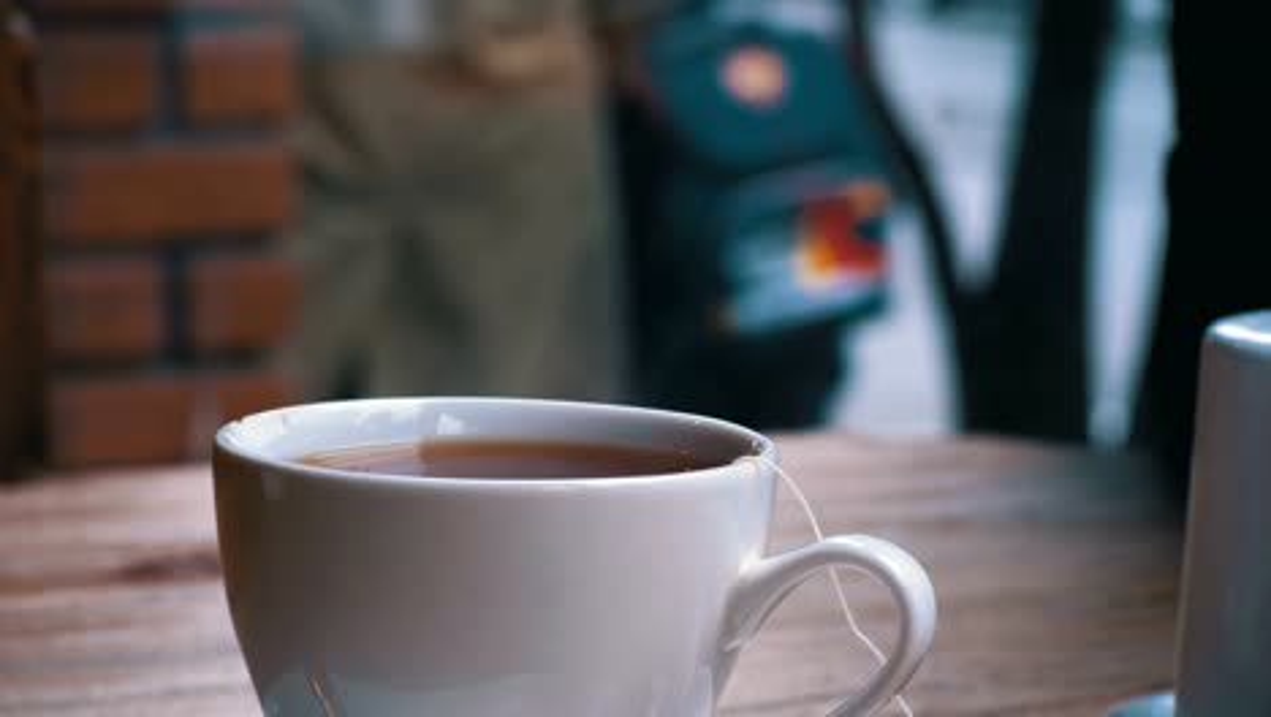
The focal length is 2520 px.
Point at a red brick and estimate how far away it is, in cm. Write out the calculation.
Location: (164, 191)
Edge pixels: (44, 196), (291, 183)
Size in the image = sqrt((291 - 44)^2 + (196 - 183)^2) = 247 px
Actual size: about 20.5 cm
Depth = focal length * actual size / size in the image = 2520 * 20.5 / 247 = 209.1 cm
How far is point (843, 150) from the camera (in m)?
2.942
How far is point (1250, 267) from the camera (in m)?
1.186
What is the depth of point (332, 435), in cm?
82.4
